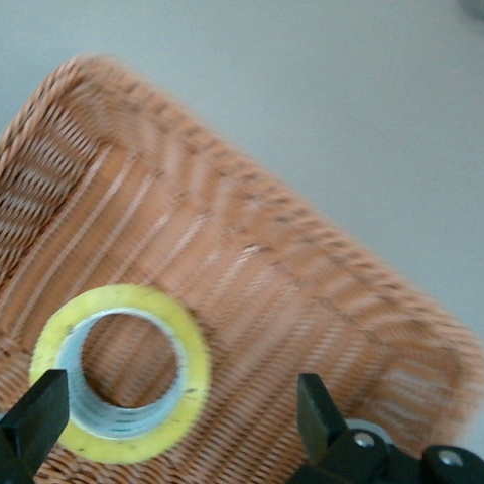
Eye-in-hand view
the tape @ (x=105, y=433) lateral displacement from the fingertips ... 5.5cm to the left.
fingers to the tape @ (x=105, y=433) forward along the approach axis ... 7.7cm.
